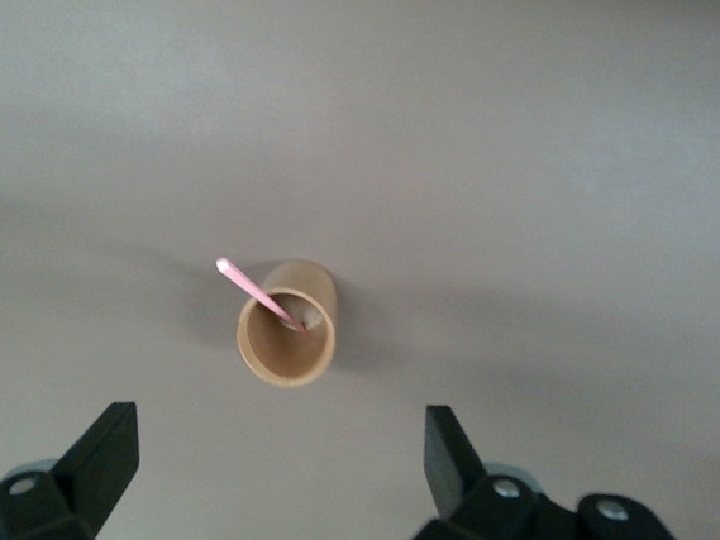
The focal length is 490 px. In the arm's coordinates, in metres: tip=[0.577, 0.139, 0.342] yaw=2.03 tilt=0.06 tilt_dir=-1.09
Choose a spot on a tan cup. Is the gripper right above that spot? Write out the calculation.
Tan cup: at (287, 357)
Spot straight below the gripper: (323, 256)
Offset right in the picture ≈ -0.032 m
Offset up in the picture ≈ -0.082 m
Picture right, in the arm's axes = (cos(yaw), sin(yaw)) = (cos(2.03), sin(2.03)) = (-0.443, 0.896)
Picture up, in the arm's axes = (-sin(yaw), cos(yaw)) = (-0.896, -0.443)
Move = offset right * picture right + offset up * picture up = -0.032 * (-0.443, 0.896) + (-0.082) * (-0.896, -0.443) = (0.088, 0.008) m
Goal = tip + move = (0.577, 0.139) + (0.088, 0.008) = (0.665, 0.147) m
Length of the move = sqrt(0.088^2 + 0.008^2) = 0.088 m
Lined up (within 0.02 m)? 0.088 >= 0.02, so no
